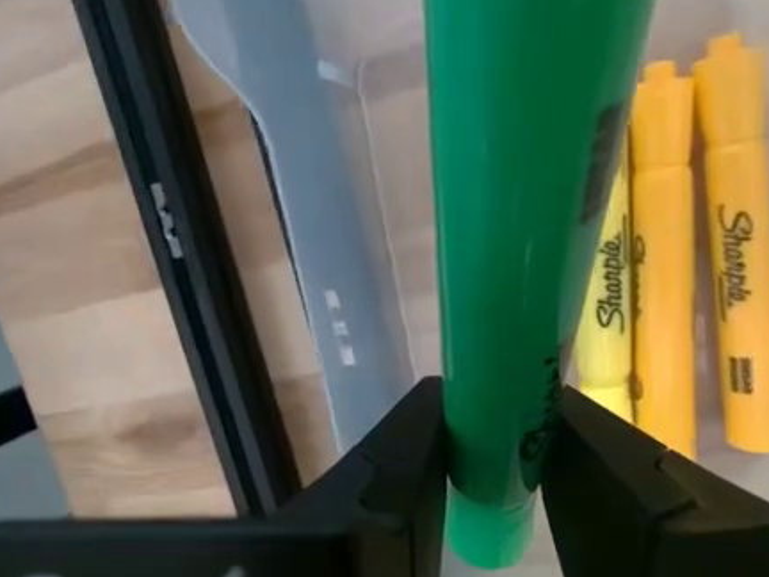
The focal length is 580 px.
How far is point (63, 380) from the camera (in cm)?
26.3
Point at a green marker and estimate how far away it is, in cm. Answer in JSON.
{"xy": [534, 43], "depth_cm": 4.7}
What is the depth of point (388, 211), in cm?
20.5
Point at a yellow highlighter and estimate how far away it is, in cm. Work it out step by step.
Pixel: (728, 72)
Edges: (726, 36), (756, 452)
Span in the image = sqrt((756 - 726)^2 + (452 - 36)^2) = 417 px
True span ≈ 12.0 cm
Distance = focal length * true span / span in the image = 580 * 12.0 / 417 = 16.7 cm
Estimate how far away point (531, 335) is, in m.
0.068
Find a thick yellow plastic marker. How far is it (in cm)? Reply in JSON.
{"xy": [606, 317], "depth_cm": 17.5}
